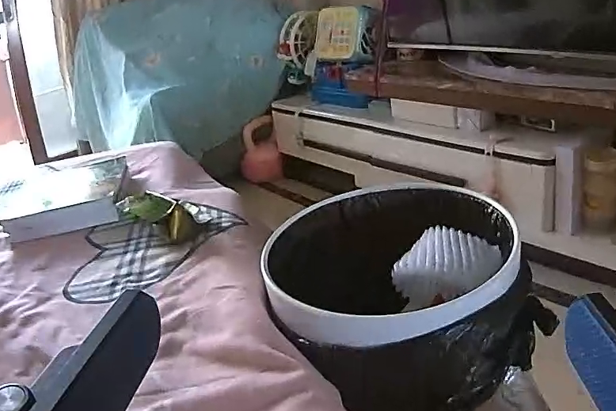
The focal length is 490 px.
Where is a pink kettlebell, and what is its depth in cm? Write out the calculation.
Pixel: (263, 161)
Opposite edges: (257, 118), (262, 181)
Apparent size = √((262 - 257)² + (181 - 118)²) = 63 px
True size ≈ 24.8 cm
Depth = focal length · true size / apparent size = 490 · 24.8 / 63 = 192.9 cm
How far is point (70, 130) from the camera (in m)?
2.346
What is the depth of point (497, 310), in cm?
29.4
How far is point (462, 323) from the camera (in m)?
0.283
